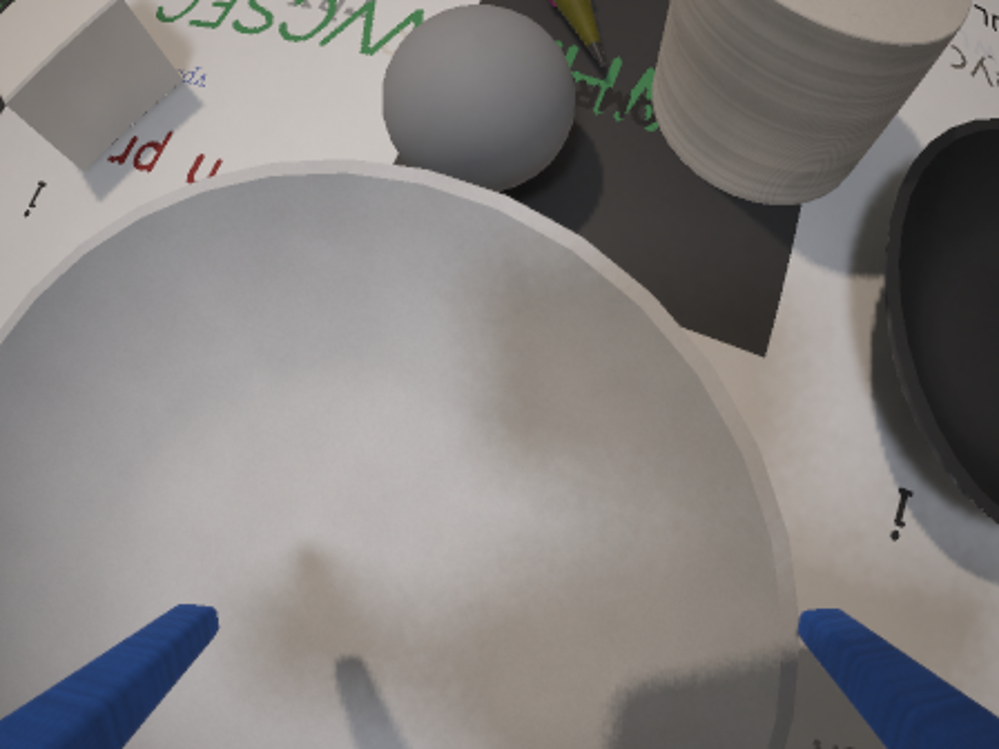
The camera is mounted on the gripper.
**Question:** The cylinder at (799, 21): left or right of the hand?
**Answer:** right

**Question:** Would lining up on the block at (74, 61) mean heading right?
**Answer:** no

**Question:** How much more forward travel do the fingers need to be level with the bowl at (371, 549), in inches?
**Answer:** about 1.7 in

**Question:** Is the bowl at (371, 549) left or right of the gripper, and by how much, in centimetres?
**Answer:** 2.9 cm to the left

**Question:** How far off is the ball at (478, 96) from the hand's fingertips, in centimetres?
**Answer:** about 9.5 cm

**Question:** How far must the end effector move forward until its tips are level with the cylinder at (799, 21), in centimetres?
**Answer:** about 1.2 cm

